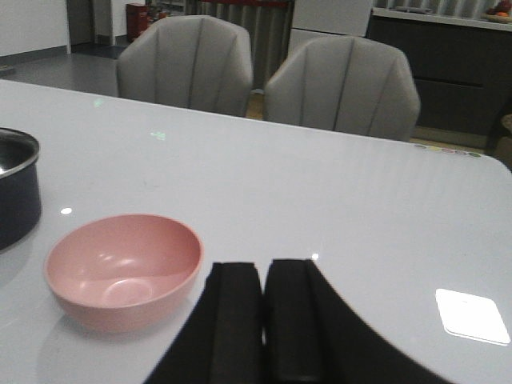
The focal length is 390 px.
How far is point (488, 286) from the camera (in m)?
0.46
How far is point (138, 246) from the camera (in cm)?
41.4
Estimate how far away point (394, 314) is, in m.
0.41
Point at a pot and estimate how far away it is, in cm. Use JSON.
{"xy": [20, 200], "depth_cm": 42.6}
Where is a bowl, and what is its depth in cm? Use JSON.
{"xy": [123, 270], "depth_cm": 40.1}
